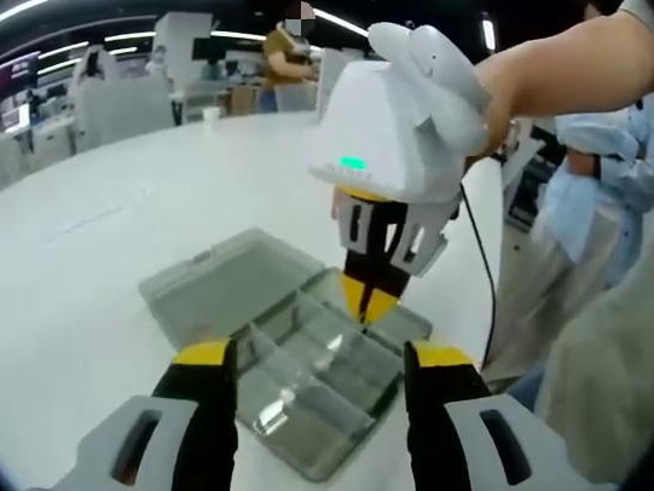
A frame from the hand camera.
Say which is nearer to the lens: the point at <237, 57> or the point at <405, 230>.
point at <405, 230>
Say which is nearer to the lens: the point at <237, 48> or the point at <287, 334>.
point at <287, 334>
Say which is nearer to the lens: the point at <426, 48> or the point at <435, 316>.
point at <426, 48>
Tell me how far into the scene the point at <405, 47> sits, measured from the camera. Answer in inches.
2.6
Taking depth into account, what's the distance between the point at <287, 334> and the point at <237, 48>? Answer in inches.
189.5
